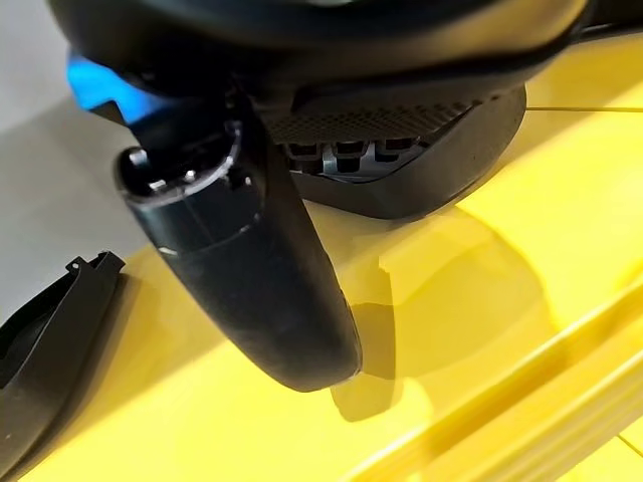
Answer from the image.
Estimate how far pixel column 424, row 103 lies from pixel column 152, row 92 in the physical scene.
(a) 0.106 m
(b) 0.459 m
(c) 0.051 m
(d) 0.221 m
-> c
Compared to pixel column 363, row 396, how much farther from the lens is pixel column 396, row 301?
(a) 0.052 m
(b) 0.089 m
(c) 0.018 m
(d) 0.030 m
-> d
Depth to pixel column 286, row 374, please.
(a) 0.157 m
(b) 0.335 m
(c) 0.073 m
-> c
